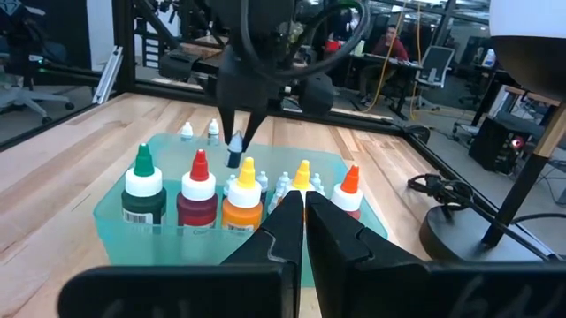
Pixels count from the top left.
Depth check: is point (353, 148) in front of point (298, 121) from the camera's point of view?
Yes
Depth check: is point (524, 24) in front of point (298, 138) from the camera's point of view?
Yes
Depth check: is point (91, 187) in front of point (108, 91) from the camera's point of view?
Yes
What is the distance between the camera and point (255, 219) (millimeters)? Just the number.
234
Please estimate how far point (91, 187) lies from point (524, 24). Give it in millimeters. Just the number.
484
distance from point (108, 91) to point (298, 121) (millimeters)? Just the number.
455
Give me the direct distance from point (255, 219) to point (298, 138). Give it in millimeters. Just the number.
405
